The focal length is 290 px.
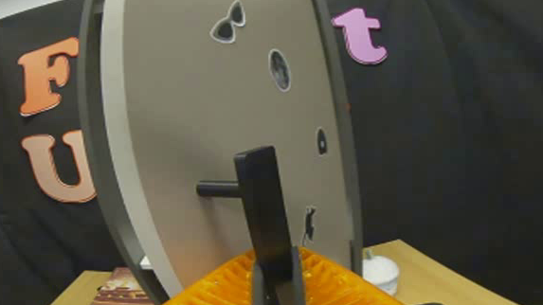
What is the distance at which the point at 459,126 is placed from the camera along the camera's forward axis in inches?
39.44

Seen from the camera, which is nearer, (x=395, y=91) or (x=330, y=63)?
(x=330, y=63)

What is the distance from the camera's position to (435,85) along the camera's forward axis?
975 millimetres

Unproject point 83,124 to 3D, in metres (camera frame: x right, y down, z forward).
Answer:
(-0.278, -0.046, 0.352)

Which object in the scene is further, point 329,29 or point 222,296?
point 329,29

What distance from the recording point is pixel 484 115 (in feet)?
2.934

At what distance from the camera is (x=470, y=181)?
98.8 centimetres

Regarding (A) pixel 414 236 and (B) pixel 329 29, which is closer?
(B) pixel 329 29

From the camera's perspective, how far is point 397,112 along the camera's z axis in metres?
0.966

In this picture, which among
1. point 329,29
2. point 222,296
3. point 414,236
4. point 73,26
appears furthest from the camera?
point 414,236

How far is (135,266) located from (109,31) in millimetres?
449

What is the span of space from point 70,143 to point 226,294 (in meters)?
0.909

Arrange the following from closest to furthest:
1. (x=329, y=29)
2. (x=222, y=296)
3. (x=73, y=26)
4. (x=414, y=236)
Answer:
(x=222, y=296) → (x=329, y=29) → (x=73, y=26) → (x=414, y=236)

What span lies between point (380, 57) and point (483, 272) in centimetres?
120.3

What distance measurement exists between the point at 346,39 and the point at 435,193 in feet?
2.506

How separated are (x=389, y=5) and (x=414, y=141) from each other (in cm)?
63.4

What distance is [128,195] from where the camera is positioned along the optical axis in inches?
4.29

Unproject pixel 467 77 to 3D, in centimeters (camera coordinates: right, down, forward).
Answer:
(80.2, -34.7, 91.9)

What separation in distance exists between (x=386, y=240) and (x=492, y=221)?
51.3cm

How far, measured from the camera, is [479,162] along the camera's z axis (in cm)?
94.4

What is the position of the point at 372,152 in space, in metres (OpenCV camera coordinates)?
(0.354, -0.001, 0.964)

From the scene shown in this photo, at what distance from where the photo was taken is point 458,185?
1.020 m

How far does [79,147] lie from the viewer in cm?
75.7
